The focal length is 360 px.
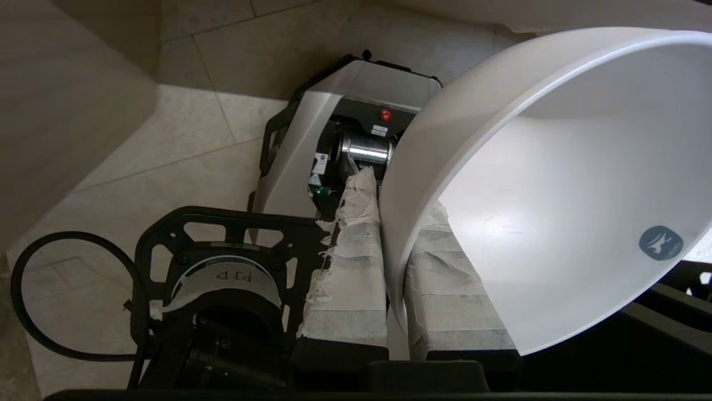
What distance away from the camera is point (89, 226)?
1182 mm

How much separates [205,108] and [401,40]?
2.077ft

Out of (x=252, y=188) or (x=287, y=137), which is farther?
(x=252, y=188)

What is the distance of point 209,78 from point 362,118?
0.481m

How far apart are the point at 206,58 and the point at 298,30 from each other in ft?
0.908

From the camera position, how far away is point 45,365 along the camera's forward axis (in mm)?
1399

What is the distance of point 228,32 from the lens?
1014 mm

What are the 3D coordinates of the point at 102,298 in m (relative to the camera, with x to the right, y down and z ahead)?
(-0.934, 0.352, 1.315)

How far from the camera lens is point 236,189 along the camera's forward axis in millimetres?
1225

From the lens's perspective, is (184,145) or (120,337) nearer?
(184,145)

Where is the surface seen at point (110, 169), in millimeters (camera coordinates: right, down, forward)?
(-763, -100, 1117)

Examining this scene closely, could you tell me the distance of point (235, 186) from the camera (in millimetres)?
1220

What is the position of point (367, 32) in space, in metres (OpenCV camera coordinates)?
(0.032, -0.508, 1.088)

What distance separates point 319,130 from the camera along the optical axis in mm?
942

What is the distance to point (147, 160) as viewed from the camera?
1.130 meters

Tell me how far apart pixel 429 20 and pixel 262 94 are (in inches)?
22.00

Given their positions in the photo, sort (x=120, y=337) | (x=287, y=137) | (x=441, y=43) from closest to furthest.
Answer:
(x=287, y=137), (x=441, y=43), (x=120, y=337)

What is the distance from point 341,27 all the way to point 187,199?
0.738 m

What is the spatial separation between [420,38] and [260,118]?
0.555 metres

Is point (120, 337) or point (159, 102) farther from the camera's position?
point (120, 337)

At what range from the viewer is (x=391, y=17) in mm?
1081

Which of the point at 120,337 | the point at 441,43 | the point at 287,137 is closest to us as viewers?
the point at 287,137

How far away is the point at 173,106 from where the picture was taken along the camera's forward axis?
42.30 inches
